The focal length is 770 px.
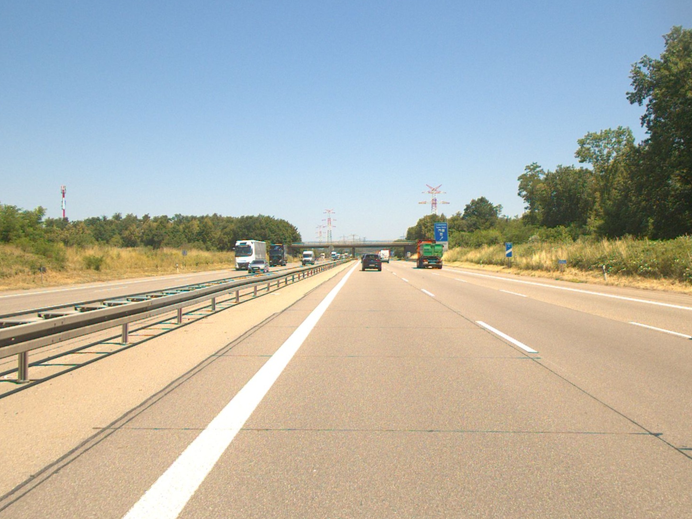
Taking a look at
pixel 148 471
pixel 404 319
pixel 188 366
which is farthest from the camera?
pixel 404 319

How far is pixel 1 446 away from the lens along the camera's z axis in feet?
20.6

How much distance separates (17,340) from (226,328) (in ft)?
25.5

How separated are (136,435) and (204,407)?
4.10ft

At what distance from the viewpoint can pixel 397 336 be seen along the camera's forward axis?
1456cm

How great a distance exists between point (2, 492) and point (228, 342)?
8.58 meters

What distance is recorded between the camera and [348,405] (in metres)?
7.84

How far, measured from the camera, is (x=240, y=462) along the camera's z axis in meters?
5.78

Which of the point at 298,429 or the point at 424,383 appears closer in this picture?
the point at 298,429

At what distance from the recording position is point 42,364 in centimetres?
1109

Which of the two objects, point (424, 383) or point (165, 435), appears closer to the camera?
point (165, 435)

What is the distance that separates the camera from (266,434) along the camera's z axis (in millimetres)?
6653

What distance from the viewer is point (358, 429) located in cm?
691

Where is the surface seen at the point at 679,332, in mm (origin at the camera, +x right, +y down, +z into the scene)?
(6835, 1432, 15448)

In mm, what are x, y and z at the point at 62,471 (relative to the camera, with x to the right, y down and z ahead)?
(-1985, 1415, 5499)

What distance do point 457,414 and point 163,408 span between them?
9.60ft

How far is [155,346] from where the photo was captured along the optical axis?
13.2 metres

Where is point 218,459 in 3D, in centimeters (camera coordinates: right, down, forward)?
(-96, 143, 584)

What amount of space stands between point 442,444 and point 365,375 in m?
3.65

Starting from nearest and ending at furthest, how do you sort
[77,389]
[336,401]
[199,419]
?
1. [199,419]
2. [336,401]
3. [77,389]

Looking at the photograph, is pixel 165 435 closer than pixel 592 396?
Yes

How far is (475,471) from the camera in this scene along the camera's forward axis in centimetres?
540

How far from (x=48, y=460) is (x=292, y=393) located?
3399 millimetres
